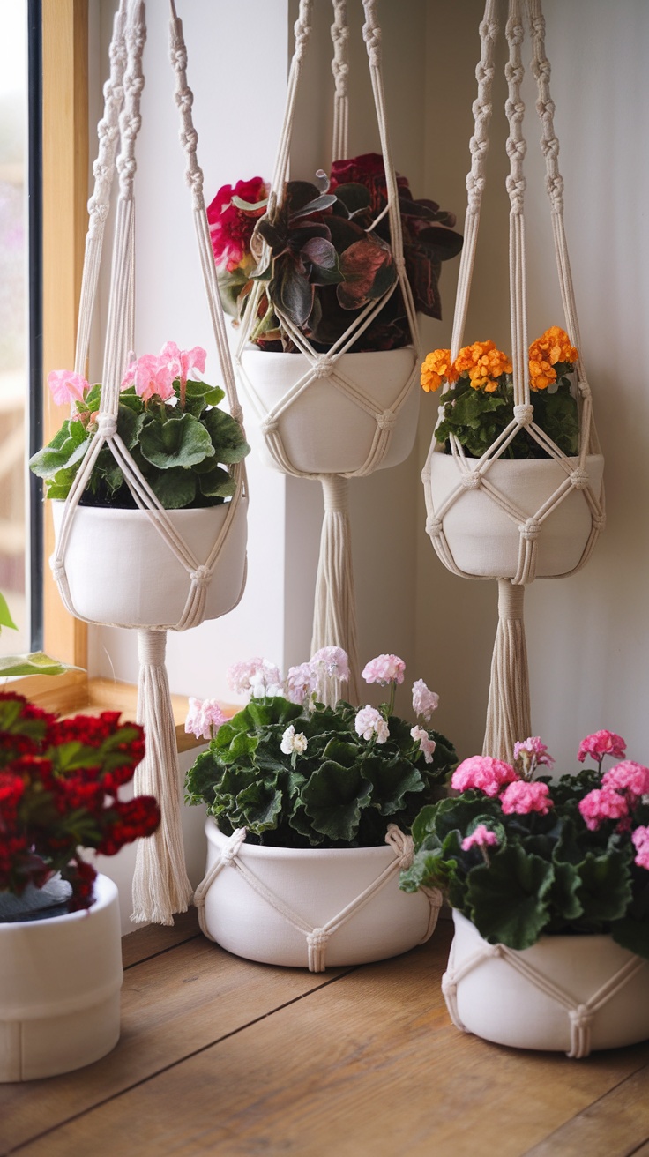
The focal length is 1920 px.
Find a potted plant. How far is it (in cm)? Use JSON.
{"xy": [314, 816], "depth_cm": 162.7}
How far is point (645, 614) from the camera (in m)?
1.810
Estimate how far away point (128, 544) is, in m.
1.563
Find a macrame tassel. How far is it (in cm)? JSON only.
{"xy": [159, 783], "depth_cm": 166.1}
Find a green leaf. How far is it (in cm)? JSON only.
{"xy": [510, 897], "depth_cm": 149.1}
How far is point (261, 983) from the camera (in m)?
1.631
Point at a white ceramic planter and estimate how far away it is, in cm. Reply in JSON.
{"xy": [311, 904], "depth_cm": 163.3}
